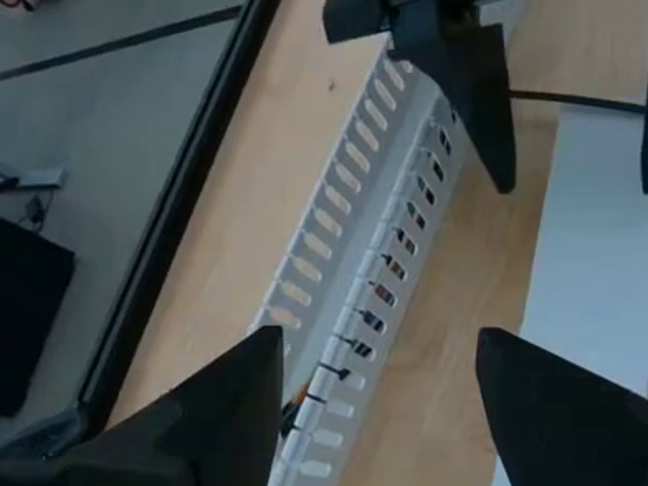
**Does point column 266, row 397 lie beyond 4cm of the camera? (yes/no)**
Yes

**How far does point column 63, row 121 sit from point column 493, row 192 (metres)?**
2.741m

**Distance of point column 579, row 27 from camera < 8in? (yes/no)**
No

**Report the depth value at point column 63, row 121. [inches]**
102.4in

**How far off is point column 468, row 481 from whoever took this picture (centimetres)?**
22.0cm

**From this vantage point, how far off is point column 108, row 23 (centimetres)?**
282.4cm

